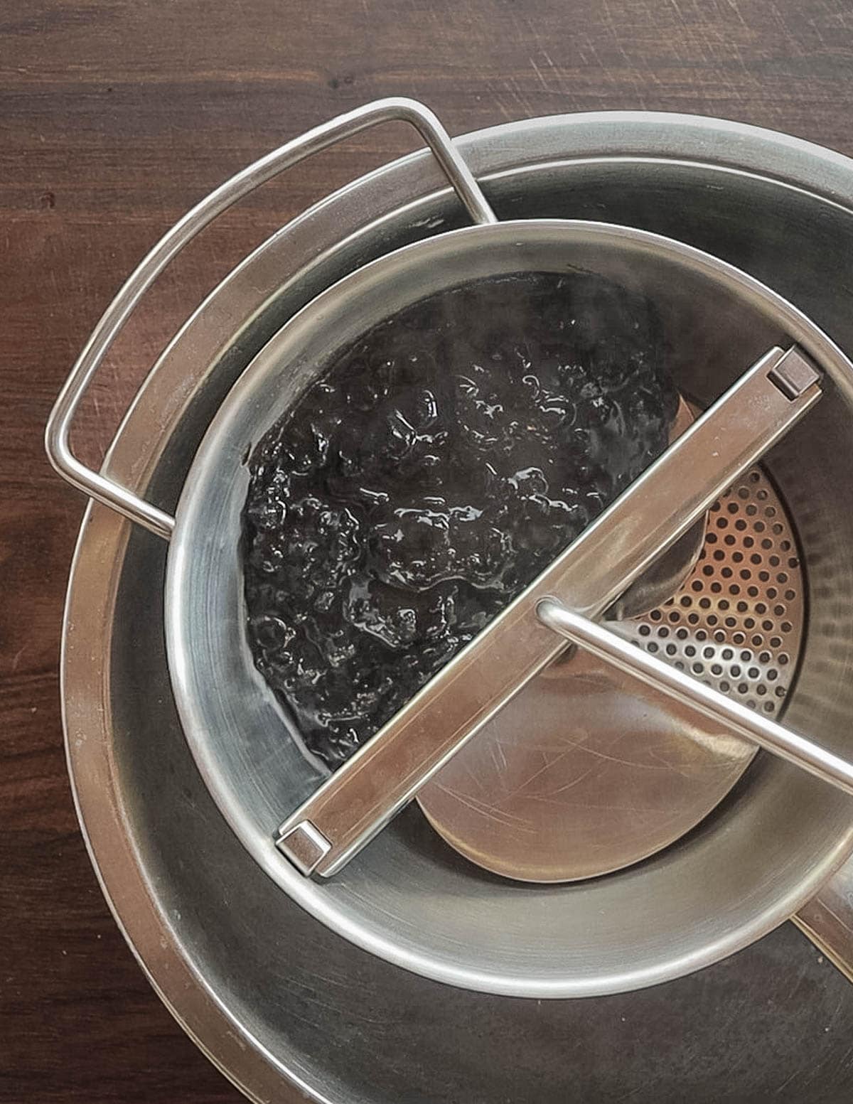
Q: how long is the thing, the curved wire handle at [185, 237]
[1] 13.0 cm
[2] 8.9 cm
A: 1
